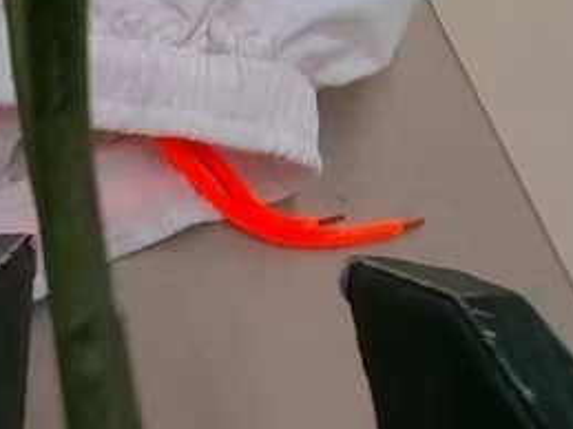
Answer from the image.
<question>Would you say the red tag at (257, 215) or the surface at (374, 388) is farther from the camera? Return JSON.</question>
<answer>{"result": "red tag at (257, 215)"}</answer>
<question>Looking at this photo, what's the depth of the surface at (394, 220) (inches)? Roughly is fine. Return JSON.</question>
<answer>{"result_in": 12}</answer>
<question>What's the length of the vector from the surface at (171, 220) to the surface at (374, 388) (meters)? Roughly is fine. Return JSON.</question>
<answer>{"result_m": 0.16}</answer>
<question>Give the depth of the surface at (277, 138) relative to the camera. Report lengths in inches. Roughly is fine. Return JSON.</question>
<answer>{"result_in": 10}</answer>
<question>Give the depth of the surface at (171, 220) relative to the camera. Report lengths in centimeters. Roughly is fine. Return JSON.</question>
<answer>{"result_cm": 25}</answer>
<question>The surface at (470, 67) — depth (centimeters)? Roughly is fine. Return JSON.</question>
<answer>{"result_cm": 36}</answer>
